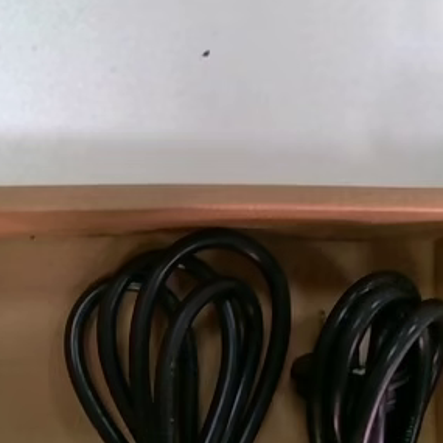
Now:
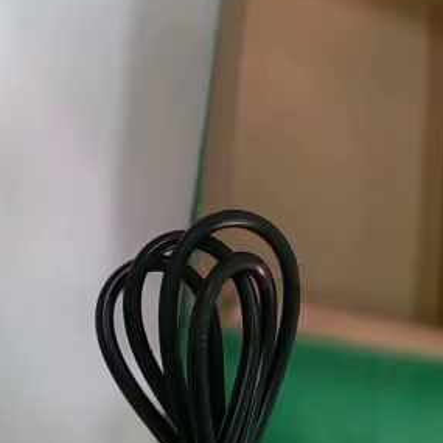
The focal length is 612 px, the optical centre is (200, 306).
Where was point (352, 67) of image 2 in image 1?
out of view
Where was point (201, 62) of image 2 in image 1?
out of view
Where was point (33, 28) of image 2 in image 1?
out of view
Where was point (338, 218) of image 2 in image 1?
out of view
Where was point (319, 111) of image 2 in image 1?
out of view
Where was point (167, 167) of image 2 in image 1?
out of view
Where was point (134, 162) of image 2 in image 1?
out of view
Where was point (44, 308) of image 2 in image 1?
out of view
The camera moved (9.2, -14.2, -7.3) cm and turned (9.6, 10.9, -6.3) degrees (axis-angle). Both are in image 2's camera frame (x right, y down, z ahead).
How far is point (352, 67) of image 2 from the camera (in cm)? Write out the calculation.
Match in image 1: out of view, so can't triangulate
Depth by eye ≈ 39.5 cm
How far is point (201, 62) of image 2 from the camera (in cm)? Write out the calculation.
Match in image 1: out of view, so can't triangulate
Depth by eye ≈ 36.4 cm
